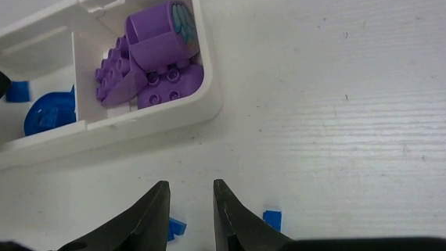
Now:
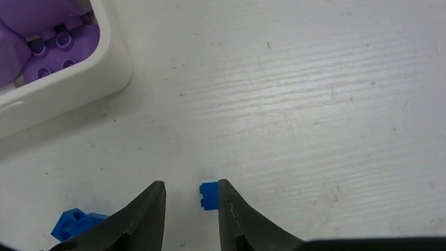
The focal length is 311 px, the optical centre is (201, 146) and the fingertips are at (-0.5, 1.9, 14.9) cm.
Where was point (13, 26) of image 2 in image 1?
[141, 64]
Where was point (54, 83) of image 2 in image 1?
[163, 110]
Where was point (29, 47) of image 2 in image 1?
[147, 78]
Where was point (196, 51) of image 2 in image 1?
[278, 95]
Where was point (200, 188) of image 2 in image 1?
[264, 215]
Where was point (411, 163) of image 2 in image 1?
out of view
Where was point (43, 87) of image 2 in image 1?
[155, 112]
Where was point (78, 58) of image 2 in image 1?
[182, 91]
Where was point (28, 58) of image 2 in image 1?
[144, 85]
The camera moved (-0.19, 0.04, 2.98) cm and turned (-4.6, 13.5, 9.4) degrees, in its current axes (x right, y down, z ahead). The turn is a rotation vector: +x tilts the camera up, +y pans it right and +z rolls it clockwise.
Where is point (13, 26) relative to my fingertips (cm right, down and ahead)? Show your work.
In image 1: (141, 64)
Lens distortion: small, but there's too little parallax to triangulate reliably
Estimated depth: about 15.0 cm
Right of the camera: about -9.2 cm
Down from the camera: about -5.9 cm
From the fingertips = (right, down, depth) - fingertips = (-9.2, -5.9, 15.0) - (-0.5, 1.9, 14.9) = (-8.7, -7.8, 0.1) cm
Would the fingertips close on that exact spot? no
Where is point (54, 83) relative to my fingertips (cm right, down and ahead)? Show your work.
In image 1: (163, 110)
Lens distortion: small
With the camera's turn undone = (163, 110) rotated by (4.6, -13.5, -9.4) degrees = (76, 95)
Parallax in x = 76 - 54 = 22 px
Pixels from centre = 76 - 201 = -125 px
Depth = (focal length * move right - pixels from centre * move ahead) / parallax = (311 * (-0.19) - (-125) * 2.98) / 22 = (-59.09 - (-372.5)) / 22 = 313.41 / 22 = 14.2 cm
Right of the camera = (x - centre x) * depth / focal length = (54 - 201) * 14.2 / 311 = -6.7 cm
Down from the camera = (y - centre y) * depth / focal length = (83 - 146) * 14.2 / 311 = -2.9 cm
From the fingertips = (right, down, depth) - fingertips = (-6.7, -2.9, 14.2) - (-0.5, 1.9, 14.9) = (-6.2, -4.8, -0.7) cm
Would the fingertips close on that exact spot? no
